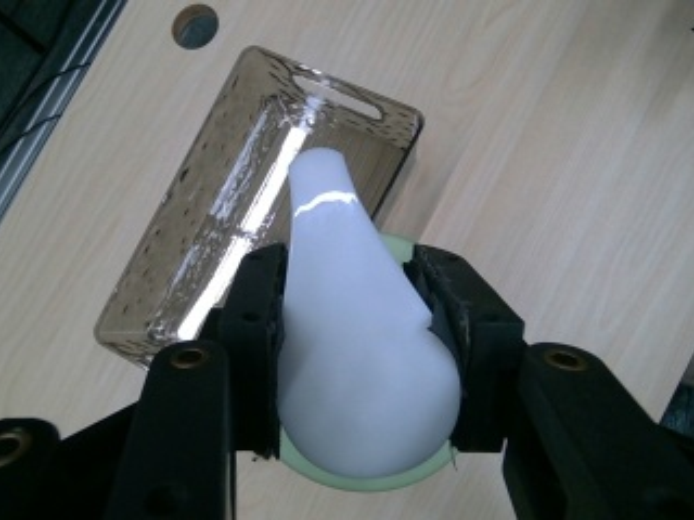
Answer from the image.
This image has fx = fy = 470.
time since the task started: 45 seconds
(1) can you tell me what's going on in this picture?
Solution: a black gripper has a smooth, pale white object with a rounded end and a narrower neck between its jaws, with something light green underneath. behind it, a shiny see-through brownish basket sits on a light wood-grain table. there's a round hole in the table near the top left.
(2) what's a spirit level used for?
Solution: it's used to check whether a surface is perfectly horizontal or vertical.
(3) What's the range from the camera to the bin at [204, 217]?
Solution: Around 428 millimetres
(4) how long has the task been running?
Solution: 45 seconds
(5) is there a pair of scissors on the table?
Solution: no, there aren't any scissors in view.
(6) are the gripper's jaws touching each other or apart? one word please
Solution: apart
